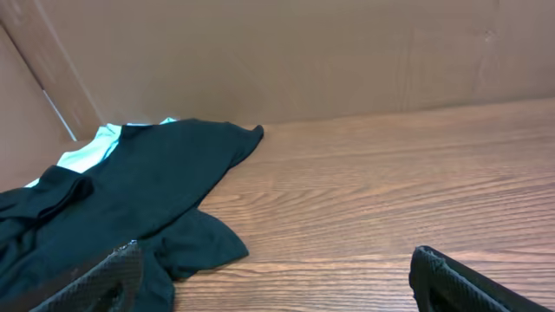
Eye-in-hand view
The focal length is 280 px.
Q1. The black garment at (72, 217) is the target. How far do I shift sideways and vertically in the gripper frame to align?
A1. Left: 9.4 inches; down: 5.3 inches

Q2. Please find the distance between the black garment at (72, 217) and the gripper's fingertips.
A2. Approx. 13.1 inches

